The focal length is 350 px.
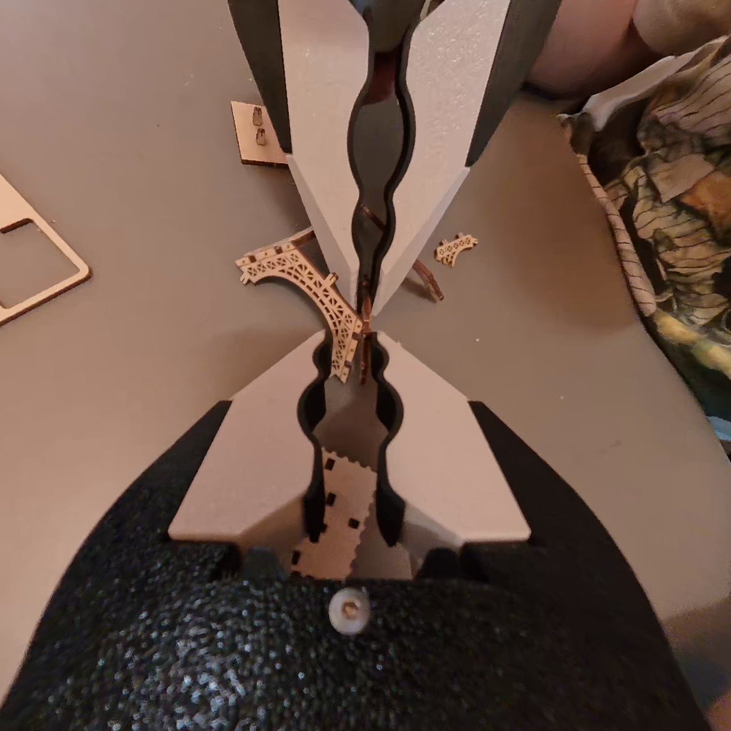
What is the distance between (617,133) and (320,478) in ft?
1.226

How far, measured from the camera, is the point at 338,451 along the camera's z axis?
0.148 m

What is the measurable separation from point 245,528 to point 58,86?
0.192 meters

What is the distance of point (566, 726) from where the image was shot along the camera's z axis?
0.040 meters

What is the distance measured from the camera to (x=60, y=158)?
133 millimetres

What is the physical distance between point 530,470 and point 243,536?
6.1cm

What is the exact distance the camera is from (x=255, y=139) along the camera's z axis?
0.552ft

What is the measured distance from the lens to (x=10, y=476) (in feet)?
0.342

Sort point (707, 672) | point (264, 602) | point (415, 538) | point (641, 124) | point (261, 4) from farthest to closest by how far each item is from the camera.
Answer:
point (641, 124) → point (707, 672) → point (261, 4) → point (415, 538) → point (264, 602)

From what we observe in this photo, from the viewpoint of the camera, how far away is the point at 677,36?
0.838 feet

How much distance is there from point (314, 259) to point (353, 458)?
0.310 feet

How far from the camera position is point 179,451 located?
0.257 ft

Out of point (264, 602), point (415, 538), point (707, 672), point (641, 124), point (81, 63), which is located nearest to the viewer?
point (264, 602)

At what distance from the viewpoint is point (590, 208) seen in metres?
0.272

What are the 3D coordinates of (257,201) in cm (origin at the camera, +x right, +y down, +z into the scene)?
(-5.1, -7.6, 16.3)

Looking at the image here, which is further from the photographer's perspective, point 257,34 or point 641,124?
point 641,124

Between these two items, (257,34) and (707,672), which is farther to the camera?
(707,672)

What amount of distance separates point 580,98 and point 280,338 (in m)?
0.337

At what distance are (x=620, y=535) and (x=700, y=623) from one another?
75mm

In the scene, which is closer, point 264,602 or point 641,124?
point 264,602

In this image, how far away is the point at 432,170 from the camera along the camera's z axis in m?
0.118

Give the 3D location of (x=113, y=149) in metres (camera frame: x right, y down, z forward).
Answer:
(-0.105, -0.088, 0.142)

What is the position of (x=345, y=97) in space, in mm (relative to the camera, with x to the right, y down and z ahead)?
(-7, -80, 107)
